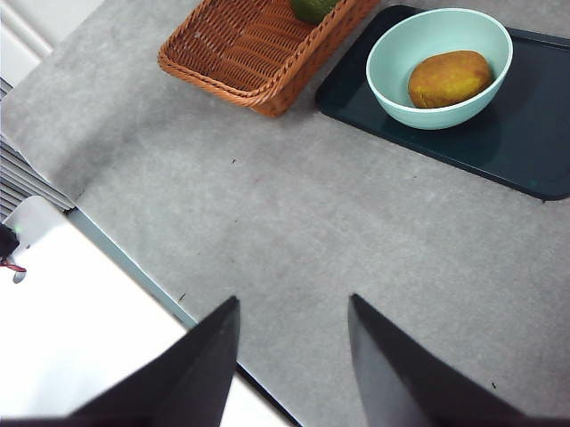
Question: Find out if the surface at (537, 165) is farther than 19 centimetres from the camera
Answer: Yes.

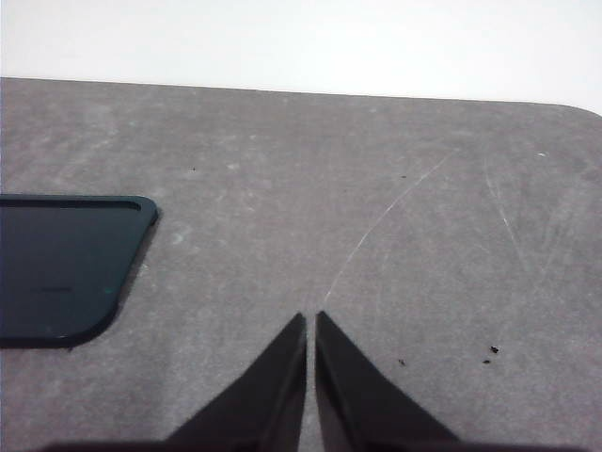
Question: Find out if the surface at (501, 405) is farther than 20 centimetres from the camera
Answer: Yes.

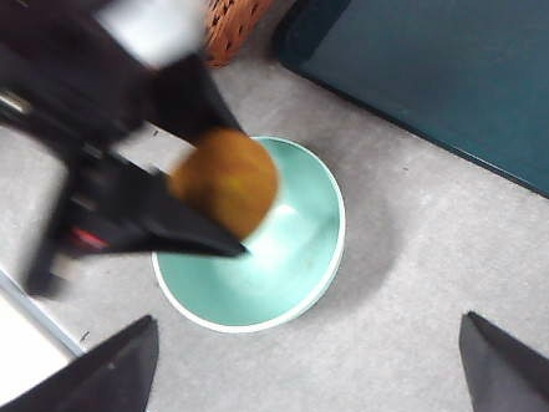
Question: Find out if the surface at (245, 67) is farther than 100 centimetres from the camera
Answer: No.

